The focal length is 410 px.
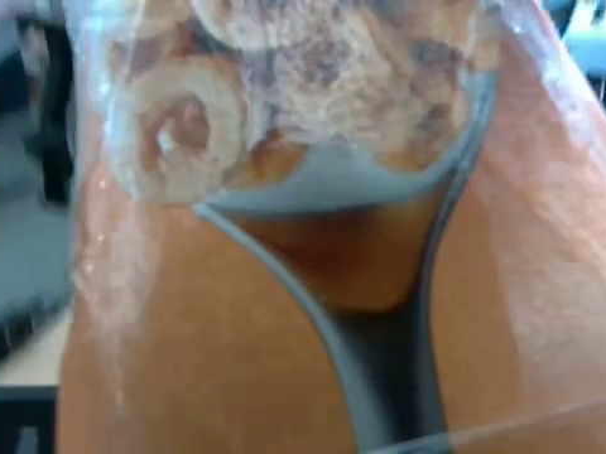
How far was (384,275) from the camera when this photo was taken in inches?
2.59

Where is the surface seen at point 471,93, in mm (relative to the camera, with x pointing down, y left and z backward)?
(-22, -28, -66)

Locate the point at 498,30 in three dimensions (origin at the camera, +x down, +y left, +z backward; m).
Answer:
(-0.034, -0.033, -0.067)

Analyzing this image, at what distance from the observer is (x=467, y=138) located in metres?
0.065

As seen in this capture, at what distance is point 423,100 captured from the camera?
0.221ft

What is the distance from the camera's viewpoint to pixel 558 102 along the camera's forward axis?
6.6 cm

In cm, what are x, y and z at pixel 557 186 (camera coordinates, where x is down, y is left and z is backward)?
(-0.7, -4.1, -6.2)

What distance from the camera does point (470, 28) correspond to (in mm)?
67

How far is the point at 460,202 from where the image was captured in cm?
6.5

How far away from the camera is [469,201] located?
64mm

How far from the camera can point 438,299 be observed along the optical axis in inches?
2.49

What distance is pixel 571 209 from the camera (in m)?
0.061
